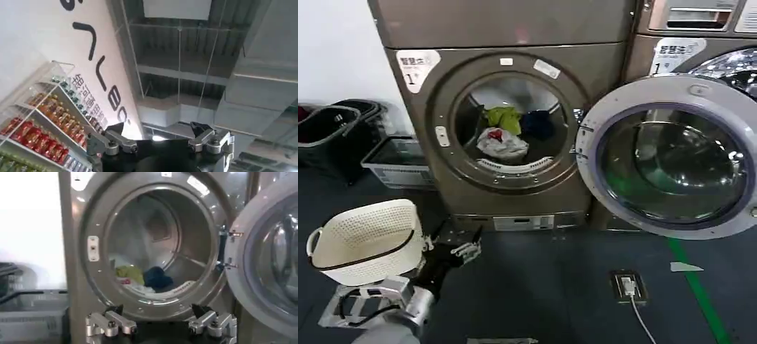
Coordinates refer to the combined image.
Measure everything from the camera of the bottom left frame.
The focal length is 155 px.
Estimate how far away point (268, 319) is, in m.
0.089
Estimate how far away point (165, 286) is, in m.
0.170
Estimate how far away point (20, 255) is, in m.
0.174
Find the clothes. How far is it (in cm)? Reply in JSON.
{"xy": [140, 277], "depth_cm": 18.0}
